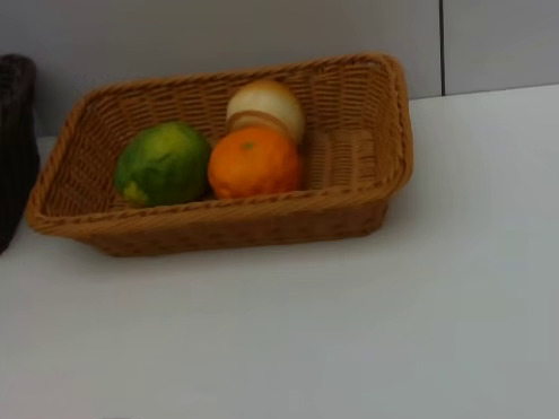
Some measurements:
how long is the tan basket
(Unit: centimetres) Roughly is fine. 30 cm.
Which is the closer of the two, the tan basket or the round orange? The round orange.
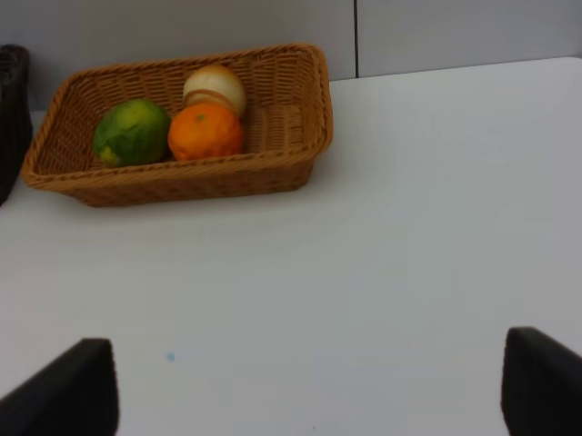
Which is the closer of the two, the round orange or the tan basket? The round orange.
